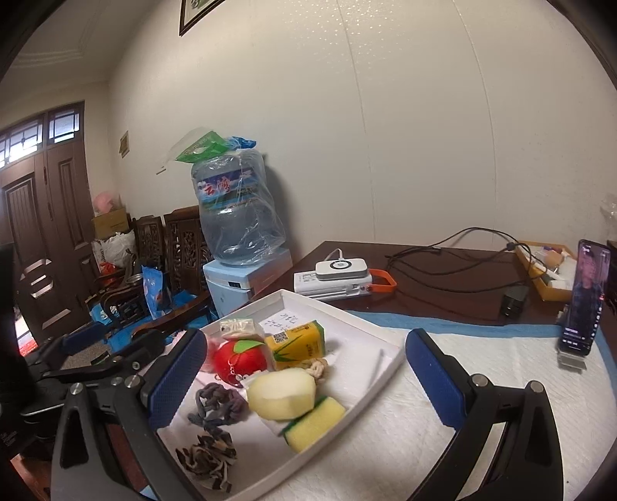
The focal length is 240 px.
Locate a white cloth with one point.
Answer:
(481, 365)

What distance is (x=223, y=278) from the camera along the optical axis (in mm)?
792

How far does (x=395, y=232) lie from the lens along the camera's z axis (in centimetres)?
71.3

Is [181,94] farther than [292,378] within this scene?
Yes

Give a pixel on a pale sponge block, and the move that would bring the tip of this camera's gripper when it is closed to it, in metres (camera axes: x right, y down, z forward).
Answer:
(281, 392), offset (-0.023, 0.080, 0.056)

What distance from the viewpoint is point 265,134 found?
2.646ft

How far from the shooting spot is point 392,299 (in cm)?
42.2

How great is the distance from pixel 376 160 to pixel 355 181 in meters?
0.099

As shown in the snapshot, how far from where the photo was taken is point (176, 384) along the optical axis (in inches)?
3.02

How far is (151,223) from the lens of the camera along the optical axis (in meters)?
1.442

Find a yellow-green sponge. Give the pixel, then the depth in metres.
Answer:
(314,422), 0.177 metres

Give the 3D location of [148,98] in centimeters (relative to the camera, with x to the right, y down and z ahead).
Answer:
(-113.1, -116.1, 111.7)

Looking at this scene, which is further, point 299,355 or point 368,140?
point 368,140

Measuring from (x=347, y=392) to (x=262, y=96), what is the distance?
954 mm

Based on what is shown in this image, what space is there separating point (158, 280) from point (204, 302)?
0.234m

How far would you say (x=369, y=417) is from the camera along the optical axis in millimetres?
210

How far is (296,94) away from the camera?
26.85 inches

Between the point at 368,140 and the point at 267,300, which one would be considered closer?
the point at 267,300

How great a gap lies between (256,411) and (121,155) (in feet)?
8.144

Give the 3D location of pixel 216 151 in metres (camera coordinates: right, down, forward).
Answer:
(-0.277, -0.336, 0.641)
